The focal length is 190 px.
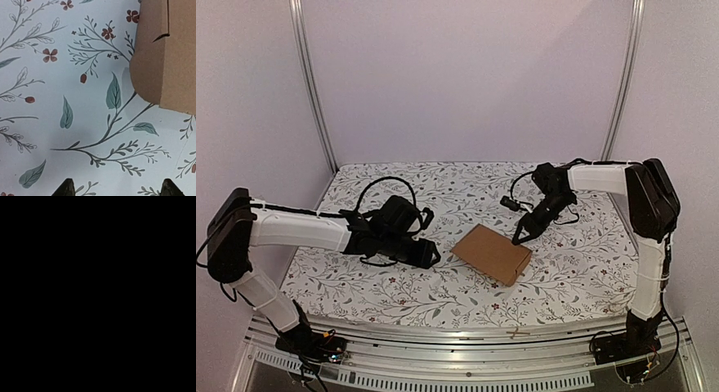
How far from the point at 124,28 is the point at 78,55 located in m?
0.055

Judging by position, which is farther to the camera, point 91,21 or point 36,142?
point 91,21

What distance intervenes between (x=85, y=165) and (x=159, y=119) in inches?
3.21

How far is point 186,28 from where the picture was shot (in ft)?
0.414

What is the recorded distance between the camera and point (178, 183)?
6.77 inches

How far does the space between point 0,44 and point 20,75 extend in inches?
1.42

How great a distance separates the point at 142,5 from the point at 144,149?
142 mm

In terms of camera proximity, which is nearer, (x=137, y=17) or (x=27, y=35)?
(x=27, y=35)

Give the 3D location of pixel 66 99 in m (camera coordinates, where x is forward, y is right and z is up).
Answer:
(0.160, -0.026, -0.001)

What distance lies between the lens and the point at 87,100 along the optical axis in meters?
0.163

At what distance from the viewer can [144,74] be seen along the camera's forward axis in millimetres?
138

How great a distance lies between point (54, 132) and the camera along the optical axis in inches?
6.09

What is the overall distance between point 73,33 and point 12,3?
7.1 centimetres

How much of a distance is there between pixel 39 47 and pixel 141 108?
108 millimetres

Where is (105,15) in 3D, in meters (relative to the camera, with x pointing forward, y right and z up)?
(0.175, 0.006, 0.081)

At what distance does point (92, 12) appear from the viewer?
17.3cm

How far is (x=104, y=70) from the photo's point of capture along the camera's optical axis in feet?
0.555

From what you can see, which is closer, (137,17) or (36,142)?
(36,142)

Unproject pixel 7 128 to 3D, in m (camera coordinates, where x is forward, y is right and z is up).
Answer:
(0.147, -0.076, -0.026)

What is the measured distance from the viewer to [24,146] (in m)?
0.148

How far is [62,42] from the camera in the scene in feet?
0.538
